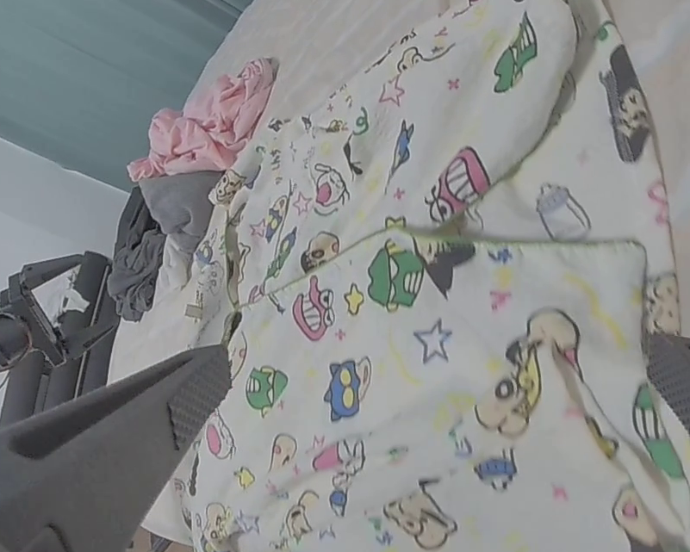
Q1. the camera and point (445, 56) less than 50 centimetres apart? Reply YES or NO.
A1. YES

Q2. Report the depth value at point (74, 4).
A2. 158.9 centimetres

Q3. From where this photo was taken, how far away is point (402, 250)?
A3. 27.9 centimetres

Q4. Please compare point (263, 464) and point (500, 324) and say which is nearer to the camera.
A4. point (500, 324)

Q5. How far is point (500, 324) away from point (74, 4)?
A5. 221.0 centimetres

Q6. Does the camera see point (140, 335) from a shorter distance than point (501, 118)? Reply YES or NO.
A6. NO

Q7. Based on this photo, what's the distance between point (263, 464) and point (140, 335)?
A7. 69.1 centimetres

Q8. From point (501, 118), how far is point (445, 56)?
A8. 6.8 centimetres

